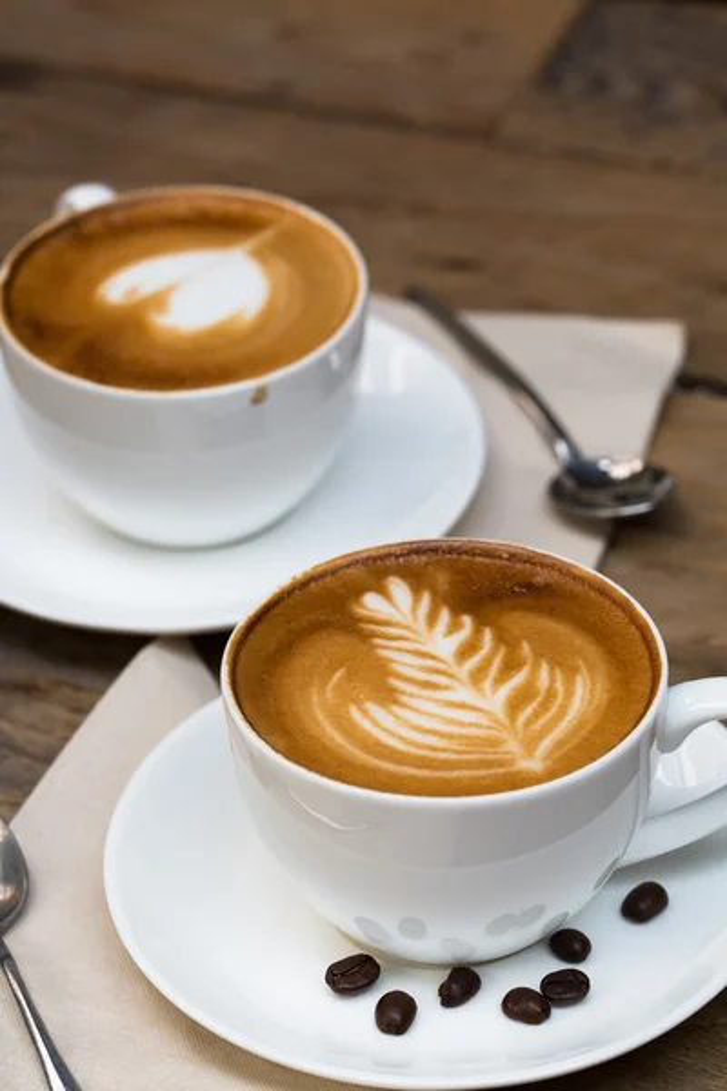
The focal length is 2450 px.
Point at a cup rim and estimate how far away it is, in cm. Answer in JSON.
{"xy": [453, 799], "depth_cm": 50.1}
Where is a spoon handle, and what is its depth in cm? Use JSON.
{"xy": [500, 371], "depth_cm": 74.5}
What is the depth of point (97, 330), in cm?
66.2
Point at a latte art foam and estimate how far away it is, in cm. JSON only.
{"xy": [446, 671], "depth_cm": 53.9}
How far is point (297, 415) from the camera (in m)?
0.65
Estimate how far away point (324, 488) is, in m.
0.69
